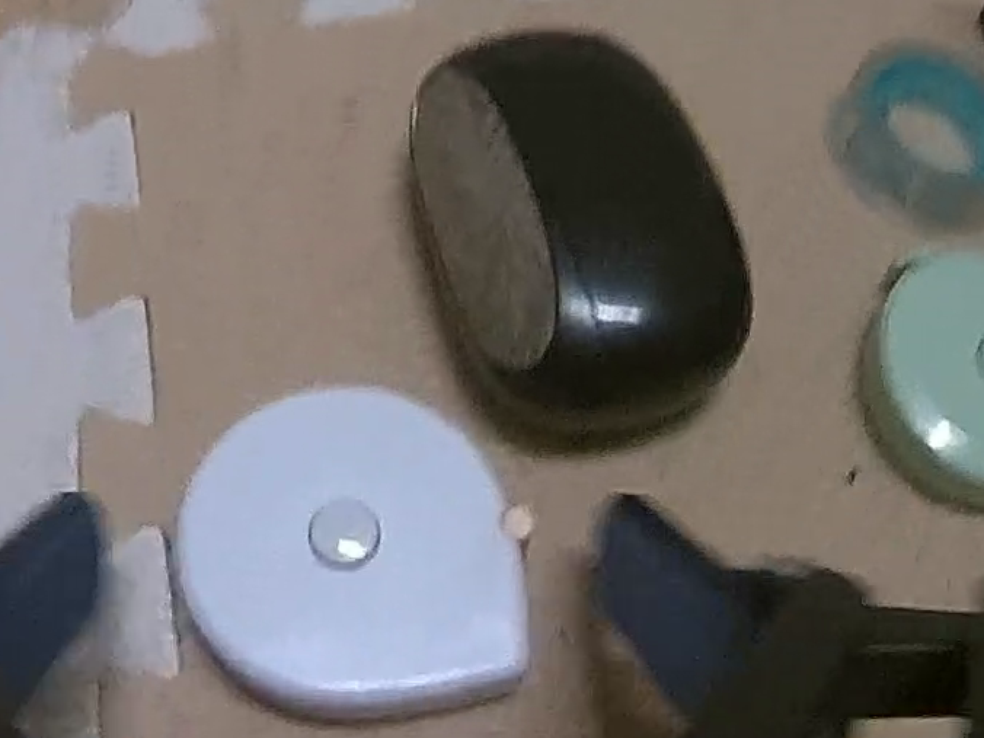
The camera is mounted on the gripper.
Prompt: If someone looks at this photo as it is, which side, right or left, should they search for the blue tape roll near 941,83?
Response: Right.

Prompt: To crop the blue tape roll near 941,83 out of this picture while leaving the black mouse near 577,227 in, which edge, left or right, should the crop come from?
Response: Right.

